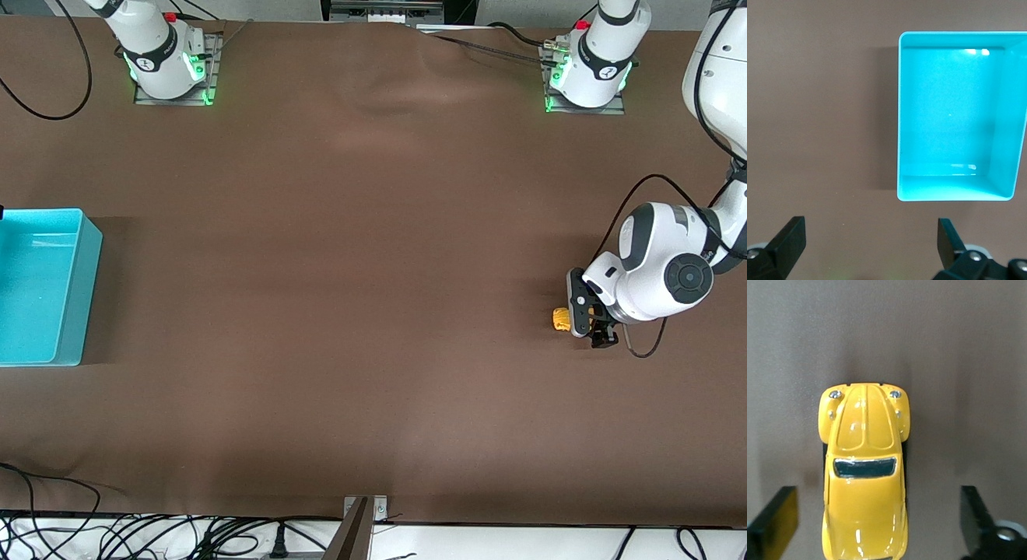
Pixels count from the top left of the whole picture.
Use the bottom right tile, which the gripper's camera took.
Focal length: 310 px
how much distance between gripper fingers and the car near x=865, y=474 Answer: Estimated at 2.9 centimeters.
